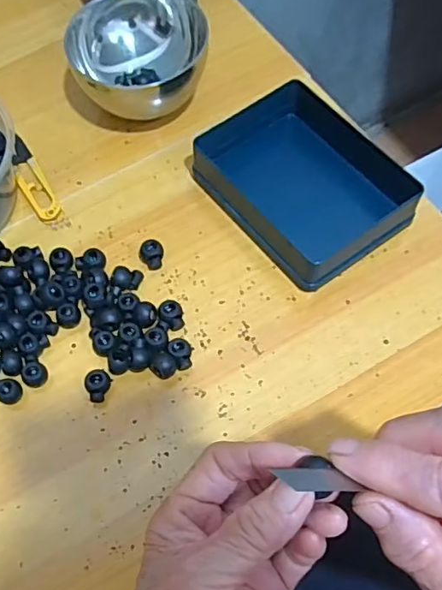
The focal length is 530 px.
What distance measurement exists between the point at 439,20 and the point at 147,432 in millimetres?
1026

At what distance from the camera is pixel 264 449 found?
0.718 ft

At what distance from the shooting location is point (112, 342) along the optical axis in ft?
1.216

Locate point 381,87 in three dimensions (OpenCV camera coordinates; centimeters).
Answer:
(28.9, -34.7, 110.3)

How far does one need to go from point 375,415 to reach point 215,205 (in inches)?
8.17

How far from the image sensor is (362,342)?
382 mm

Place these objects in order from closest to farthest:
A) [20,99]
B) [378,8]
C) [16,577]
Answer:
[16,577]
[20,99]
[378,8]

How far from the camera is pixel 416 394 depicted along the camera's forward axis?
358 millimetres

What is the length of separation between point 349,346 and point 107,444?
183 millimetres

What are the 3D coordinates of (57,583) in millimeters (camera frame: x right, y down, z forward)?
(-101, 178, 287)

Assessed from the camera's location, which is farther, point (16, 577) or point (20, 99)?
point (20, 99)

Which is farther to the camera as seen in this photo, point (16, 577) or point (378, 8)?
point (378, 8)

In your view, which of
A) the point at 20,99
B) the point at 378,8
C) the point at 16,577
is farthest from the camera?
the point at 378,8

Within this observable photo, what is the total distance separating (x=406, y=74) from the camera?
1.156m

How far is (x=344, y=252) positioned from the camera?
0.417 m

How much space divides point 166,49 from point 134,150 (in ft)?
0.267

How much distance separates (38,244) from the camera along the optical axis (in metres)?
0.422

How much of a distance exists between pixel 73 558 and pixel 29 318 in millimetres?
173

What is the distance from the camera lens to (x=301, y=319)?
0.392 metres

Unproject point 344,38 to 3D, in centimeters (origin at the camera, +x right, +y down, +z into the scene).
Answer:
(19.0, -37.5, 96.9)

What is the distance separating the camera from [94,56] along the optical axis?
480 mm

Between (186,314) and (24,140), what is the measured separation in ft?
0.715
